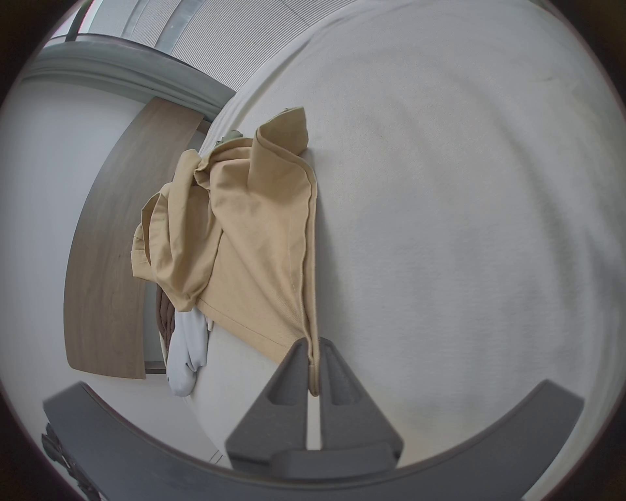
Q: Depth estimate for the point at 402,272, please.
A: Approx. 0.078m
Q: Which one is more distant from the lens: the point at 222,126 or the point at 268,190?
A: The point at 222,126
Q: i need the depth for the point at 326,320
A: Approx. 0.100m
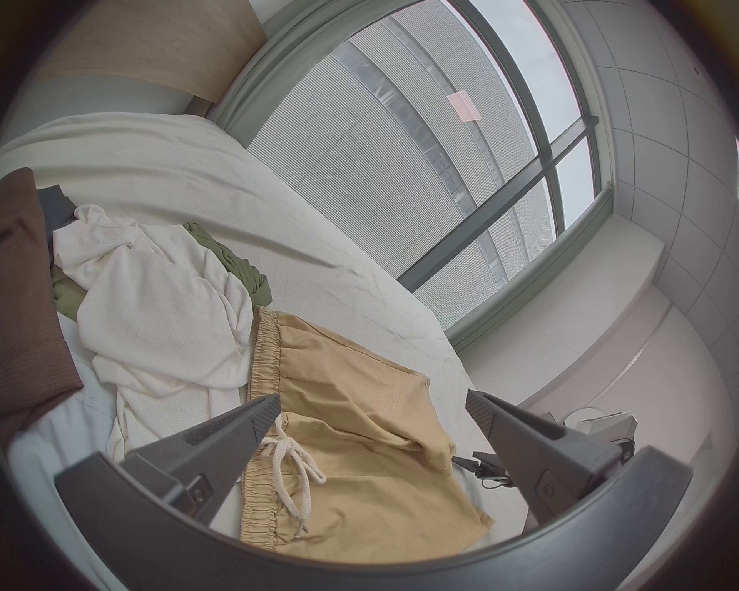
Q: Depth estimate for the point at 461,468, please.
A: Approx. 0.348m
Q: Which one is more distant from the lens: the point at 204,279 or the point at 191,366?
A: The point at 204,279
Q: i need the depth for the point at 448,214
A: Approx. 1.301m
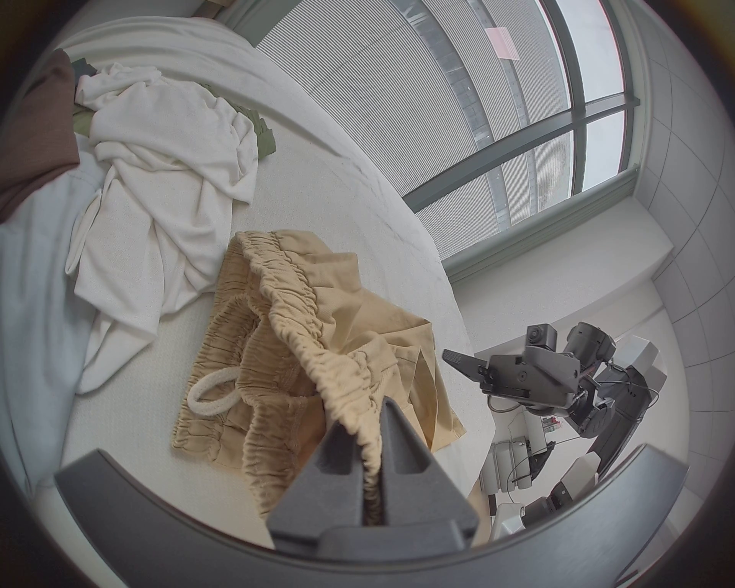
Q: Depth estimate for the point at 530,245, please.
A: Approx. 1.616m
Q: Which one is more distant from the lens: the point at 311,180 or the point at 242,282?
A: The point at 311,180
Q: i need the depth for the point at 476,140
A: Approx. 1.021m
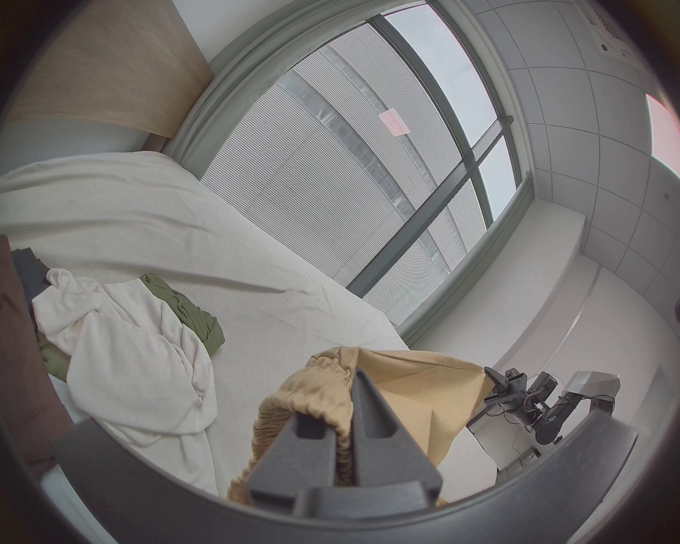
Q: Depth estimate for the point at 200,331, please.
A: Approx. 0.221m
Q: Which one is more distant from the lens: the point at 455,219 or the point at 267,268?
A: The point at 455,219
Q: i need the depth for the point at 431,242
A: Approx. 1.528m
